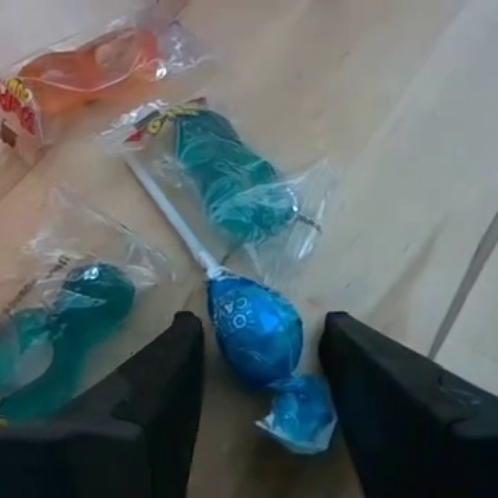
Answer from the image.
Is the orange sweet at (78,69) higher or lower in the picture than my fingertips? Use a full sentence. In the picture, the orange sweet at (78,69) appears higher than the fingertips.
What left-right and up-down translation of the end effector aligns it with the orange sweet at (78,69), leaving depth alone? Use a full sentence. To face the orange sweet at (78,69) head-on, the hand should translate 5.7 cm to the left and 6.2 cm up.
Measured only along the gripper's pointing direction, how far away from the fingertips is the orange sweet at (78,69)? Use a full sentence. The along-axis distance from the fingertips to the orange sweet at (78,69) works out to 5.5 cm.
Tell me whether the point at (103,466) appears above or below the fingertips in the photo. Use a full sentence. The point at (103,466) appears below the fingertips in the photo.
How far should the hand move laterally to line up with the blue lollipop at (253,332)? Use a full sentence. Centering the tool tip on the blue lollipop at (253,332) calls for a sideways translation of 0.4 cm to the left.
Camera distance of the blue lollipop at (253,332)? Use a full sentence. Along the camera's viewing axis, the blue lollipop at (253,332) is 9.5 cm out.
